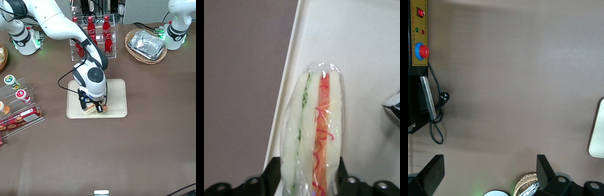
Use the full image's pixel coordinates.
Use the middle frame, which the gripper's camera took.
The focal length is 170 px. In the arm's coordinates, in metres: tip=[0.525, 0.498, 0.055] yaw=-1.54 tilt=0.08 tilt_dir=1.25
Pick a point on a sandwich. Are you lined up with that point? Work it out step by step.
Sandwich: pixel (314, 131)
Where the gripper would land: (308, 163)
Offset right in the image ~ 0.008 m
Offset up in the image ~ 0.033 m
Image right, in the arm's axes = (cos(yaw), sin(yaw)) = (cos(-1.54), sin(-1.54)) = (0.031, -1.000)
Image up, in the arm's axes = (-sin(yaw), cos(yaw)) = (1.000, 0.031)
Move = offset right * image right + offset up * image up = 0.008 * (0.031, -1.000) + 0.033 * (1.000, 0.031) = (0.033, -0.007) m
New position = tip + move = (0.525, 0.498) + (0.033, -0.007) = (0.558, 0.491) m
Length of the move = sqrt(0.033**2 + (-0.007)**2) = 0.034 m
Lined up (within 0.02 m)? 0.034 >= 0.02, so no
